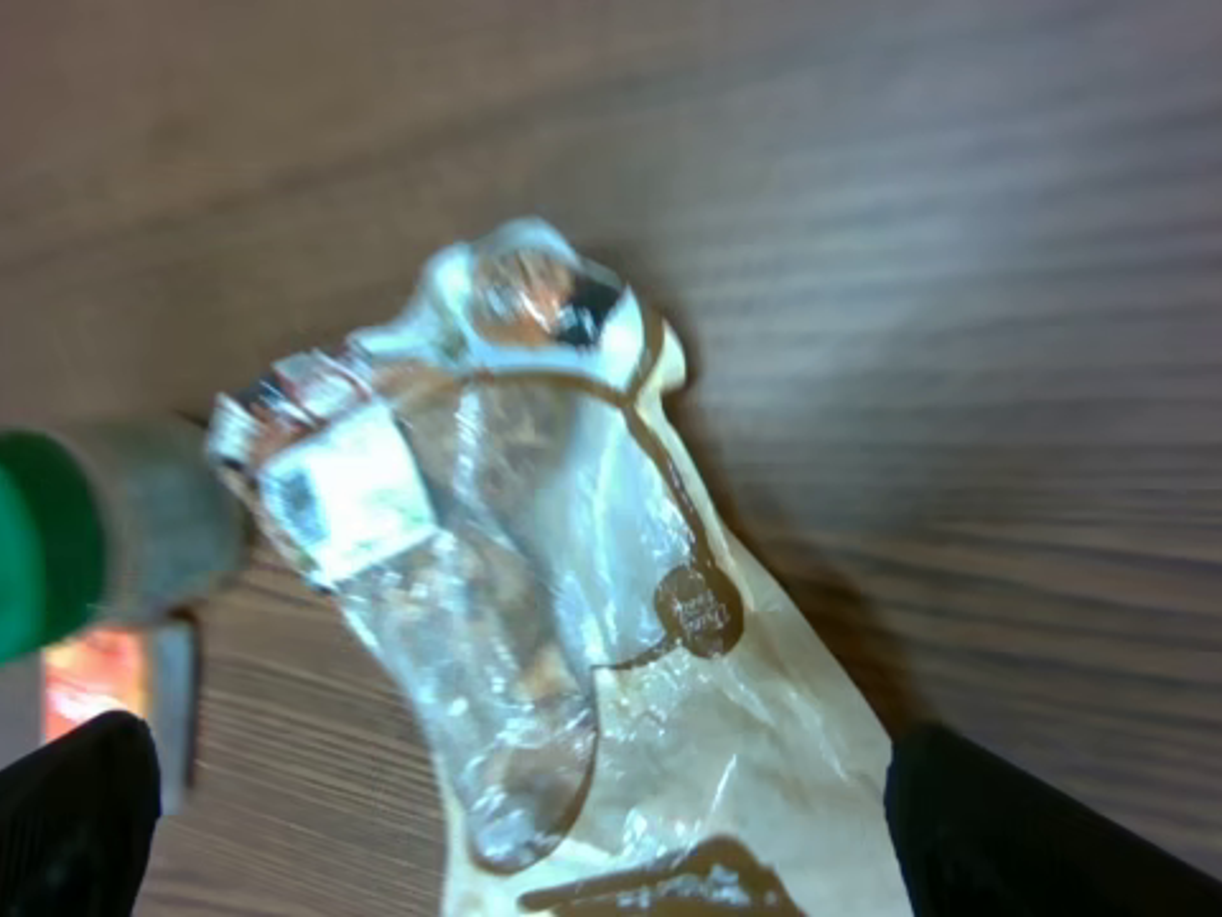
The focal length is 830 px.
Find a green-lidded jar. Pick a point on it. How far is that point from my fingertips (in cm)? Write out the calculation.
Where the fingertips would meet: at (525, 758), depth ~ 9.5 cm
Green-lidded jar: at (62, 526), depth ~ 22.0 cm
Ahead = object depth - fingertip depth = 22.0 - 9.5 = 12.5 cm
Right of the fingertips ~ -12.4 cm
Down from the fingertips ~ -1.6 cm
Total distance = sqrt(ahead**2 + right**2 + down**2) = sqrt(12.5**2 + (-12.4)**2 + (-1.6)**2) = 17.7 cm
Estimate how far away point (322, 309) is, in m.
0.269
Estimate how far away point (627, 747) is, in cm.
22.0
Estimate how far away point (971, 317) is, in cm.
19.5
